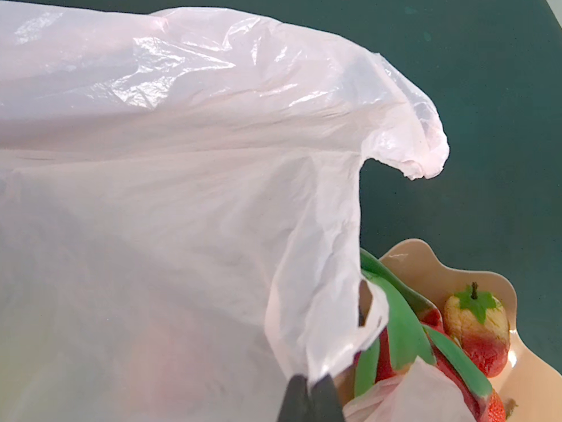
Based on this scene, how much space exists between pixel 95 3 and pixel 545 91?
0.589 meters

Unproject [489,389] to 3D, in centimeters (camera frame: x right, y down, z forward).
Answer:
(14.5, 11.4, 26.5)

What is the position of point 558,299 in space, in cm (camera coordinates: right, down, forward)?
(32.2, 9.4, 42.8)

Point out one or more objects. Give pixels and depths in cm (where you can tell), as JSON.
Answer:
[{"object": "dragon fruit", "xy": [406, 332]}, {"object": "plastic bag", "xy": [63, 206]}, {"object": "peach bowl", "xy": [537, 386], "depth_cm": 33.5}]

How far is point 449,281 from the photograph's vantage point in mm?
334

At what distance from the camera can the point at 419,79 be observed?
1.515 feet

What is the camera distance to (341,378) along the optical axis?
23.6 centimetres

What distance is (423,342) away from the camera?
25.6 centimetres

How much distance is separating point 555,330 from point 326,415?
0.456m

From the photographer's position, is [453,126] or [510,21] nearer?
[453,126]

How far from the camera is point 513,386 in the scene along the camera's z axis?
34.8 centimetres

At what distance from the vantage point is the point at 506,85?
20.01 inches

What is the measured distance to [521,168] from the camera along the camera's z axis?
0.469 meters

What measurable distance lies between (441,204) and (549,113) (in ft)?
0.860

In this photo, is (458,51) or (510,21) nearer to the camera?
(458,51)

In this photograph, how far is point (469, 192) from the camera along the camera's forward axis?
1.422 feet

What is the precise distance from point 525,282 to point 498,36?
13.35 inches
